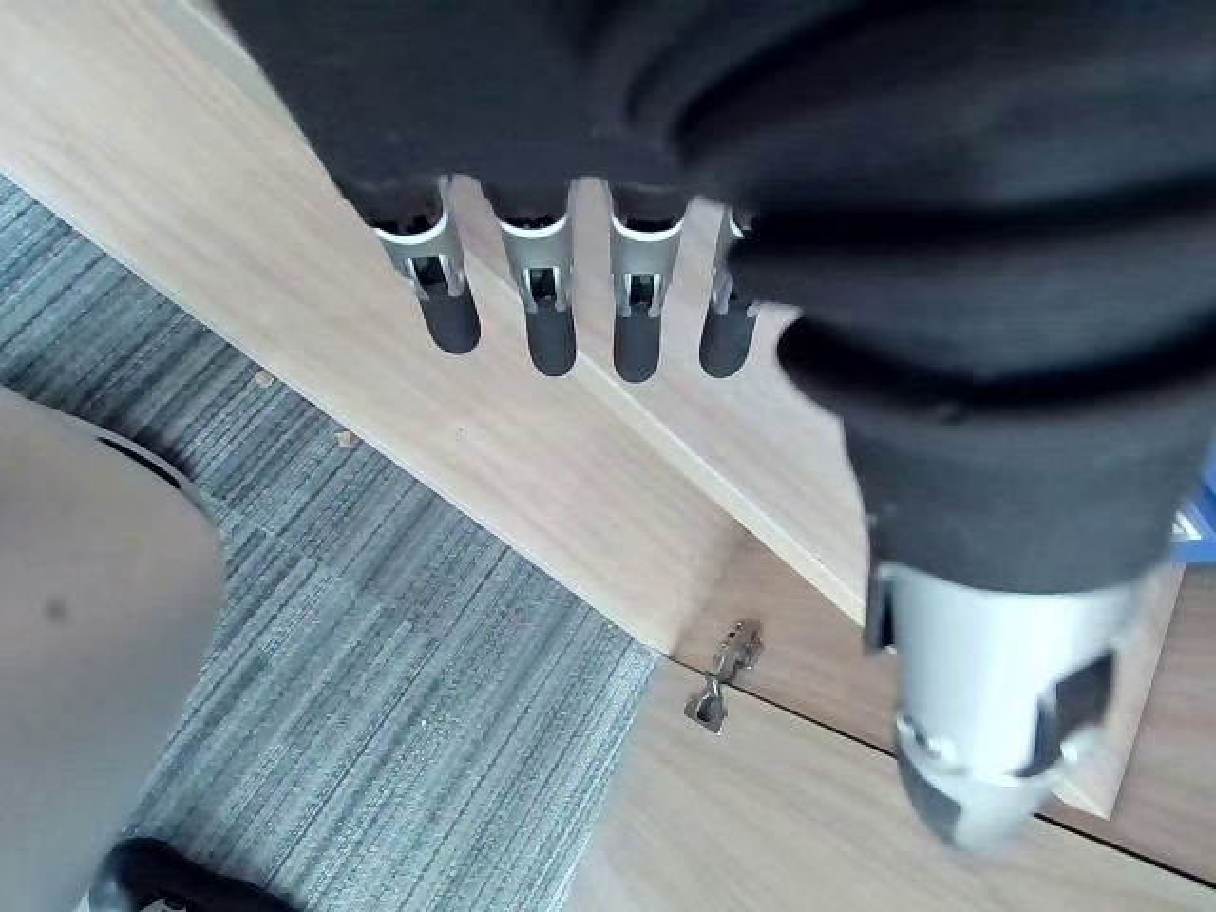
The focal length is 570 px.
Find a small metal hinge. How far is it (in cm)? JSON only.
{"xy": [736, 654], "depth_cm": 53.8}
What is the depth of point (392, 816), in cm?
56.3
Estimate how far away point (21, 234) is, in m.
0.476
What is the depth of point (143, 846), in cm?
48.4
